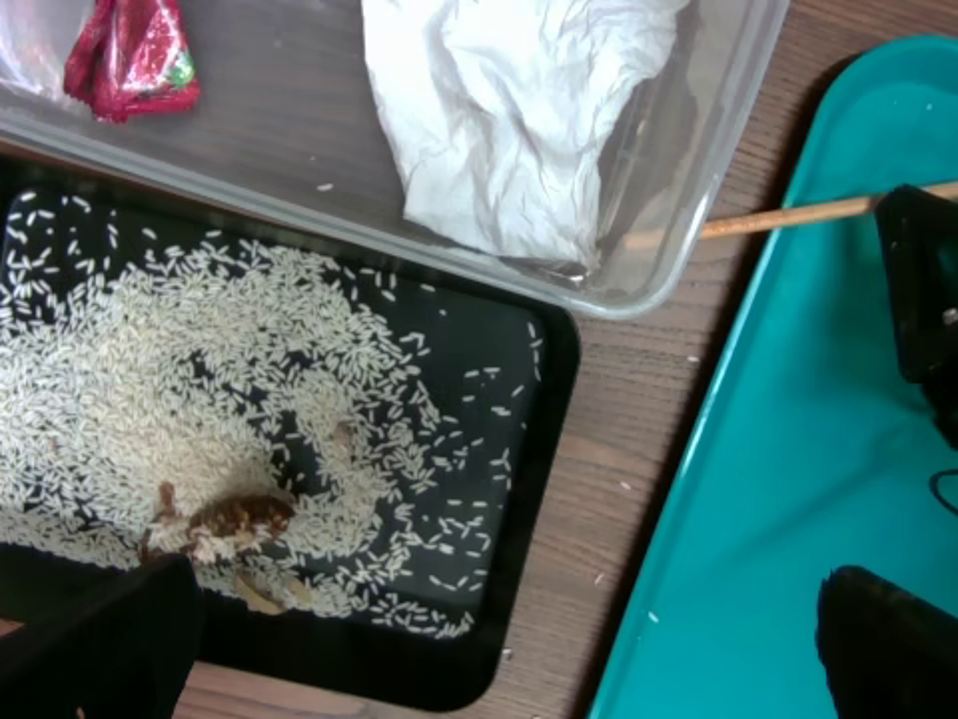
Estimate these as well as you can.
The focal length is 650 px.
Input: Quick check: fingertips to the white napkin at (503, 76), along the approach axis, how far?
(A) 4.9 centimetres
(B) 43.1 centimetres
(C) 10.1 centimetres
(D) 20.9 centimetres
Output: (D)
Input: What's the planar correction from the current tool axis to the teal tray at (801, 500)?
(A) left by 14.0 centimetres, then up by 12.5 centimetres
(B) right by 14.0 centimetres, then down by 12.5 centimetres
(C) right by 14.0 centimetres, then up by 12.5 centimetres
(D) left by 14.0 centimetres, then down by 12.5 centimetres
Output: (B)
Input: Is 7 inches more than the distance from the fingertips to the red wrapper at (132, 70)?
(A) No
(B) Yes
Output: (A)
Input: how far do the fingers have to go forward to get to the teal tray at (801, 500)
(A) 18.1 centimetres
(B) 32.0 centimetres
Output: (A)
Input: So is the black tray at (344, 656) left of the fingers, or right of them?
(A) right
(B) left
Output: (B)
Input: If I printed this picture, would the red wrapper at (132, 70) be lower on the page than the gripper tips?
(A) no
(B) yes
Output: (A)
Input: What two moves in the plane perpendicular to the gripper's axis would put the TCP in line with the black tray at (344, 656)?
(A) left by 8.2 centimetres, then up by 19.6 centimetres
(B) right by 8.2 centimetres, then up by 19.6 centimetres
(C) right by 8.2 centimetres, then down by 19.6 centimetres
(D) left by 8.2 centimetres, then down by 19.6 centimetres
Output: (D)
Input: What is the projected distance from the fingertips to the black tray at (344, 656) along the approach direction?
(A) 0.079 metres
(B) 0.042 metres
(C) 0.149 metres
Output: (C)
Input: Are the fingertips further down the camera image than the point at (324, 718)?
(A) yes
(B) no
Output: (B)
